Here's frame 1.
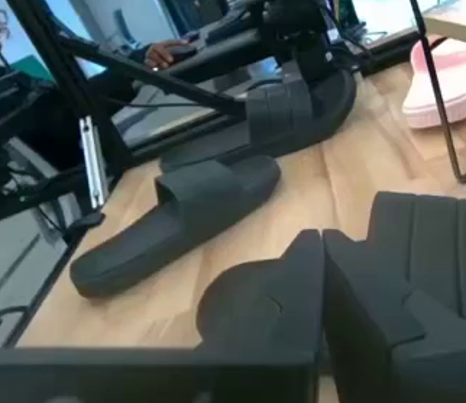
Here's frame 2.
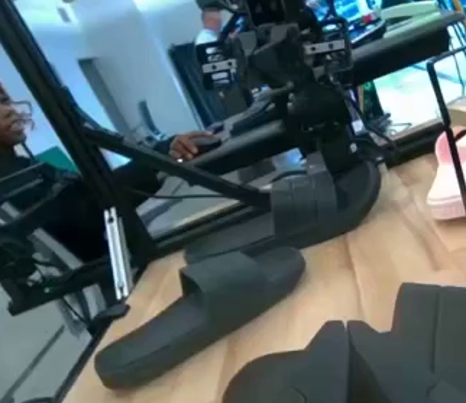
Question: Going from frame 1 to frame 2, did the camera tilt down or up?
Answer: up

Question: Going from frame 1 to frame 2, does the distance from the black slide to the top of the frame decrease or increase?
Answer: increase

